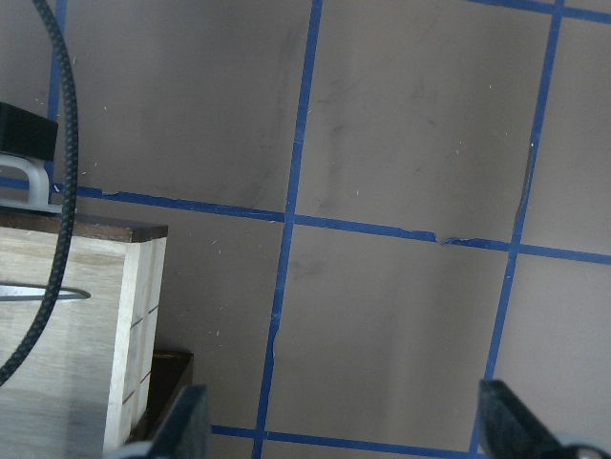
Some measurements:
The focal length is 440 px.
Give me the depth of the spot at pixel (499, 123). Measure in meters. It's 0.446 meters away.
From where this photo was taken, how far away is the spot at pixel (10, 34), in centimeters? About 42.1 centimeters.
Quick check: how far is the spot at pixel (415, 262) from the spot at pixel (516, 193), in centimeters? Just about 12.4 centimeters.
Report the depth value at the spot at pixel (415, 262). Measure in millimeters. Maybe 463 millimeters.
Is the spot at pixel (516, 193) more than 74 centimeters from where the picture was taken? No
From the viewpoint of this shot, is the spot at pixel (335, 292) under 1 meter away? Yes
